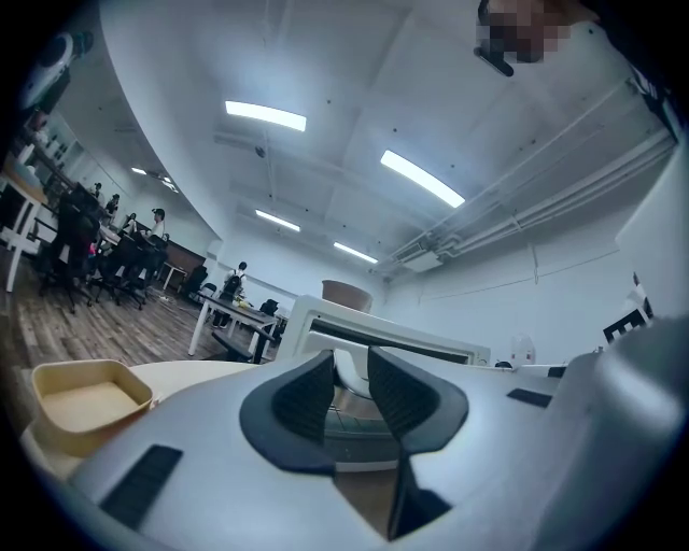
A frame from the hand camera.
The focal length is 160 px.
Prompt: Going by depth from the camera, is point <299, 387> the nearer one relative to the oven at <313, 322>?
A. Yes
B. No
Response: A

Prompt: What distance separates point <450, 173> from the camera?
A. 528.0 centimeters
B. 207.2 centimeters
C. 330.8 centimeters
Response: B

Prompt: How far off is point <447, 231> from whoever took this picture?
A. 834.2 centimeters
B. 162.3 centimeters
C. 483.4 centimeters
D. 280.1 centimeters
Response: D

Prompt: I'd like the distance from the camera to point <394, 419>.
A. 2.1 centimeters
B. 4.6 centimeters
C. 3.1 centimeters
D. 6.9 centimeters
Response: D

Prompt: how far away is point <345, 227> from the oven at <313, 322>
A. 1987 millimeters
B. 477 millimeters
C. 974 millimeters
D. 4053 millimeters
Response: D

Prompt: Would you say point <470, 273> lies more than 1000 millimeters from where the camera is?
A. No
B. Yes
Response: B

